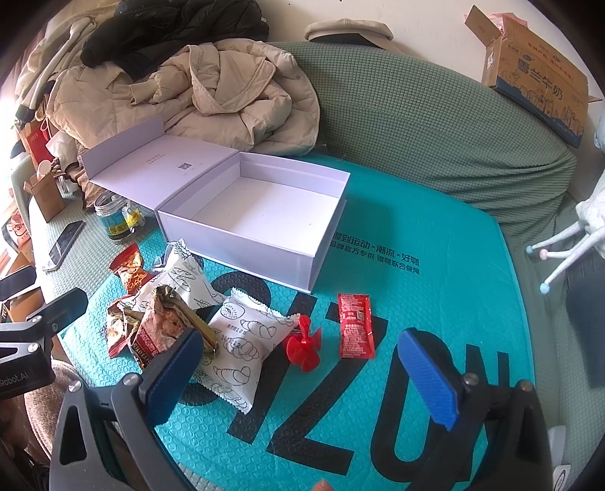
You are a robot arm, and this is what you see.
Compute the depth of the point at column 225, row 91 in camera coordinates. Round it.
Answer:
Around 43 cm.
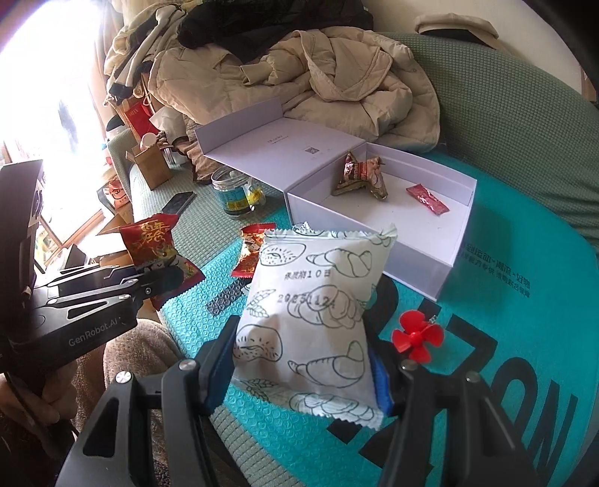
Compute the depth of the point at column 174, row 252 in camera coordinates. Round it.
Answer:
Around 17 cm.
